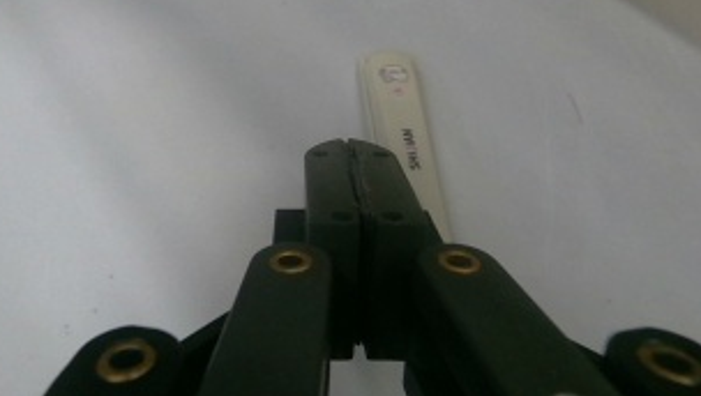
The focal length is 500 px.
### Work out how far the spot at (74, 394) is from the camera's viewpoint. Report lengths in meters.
0.05 m

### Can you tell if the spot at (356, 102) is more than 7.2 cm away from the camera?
yep

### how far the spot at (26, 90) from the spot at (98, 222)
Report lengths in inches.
2 in

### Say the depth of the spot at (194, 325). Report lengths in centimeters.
10 cm

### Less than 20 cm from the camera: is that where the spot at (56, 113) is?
yep

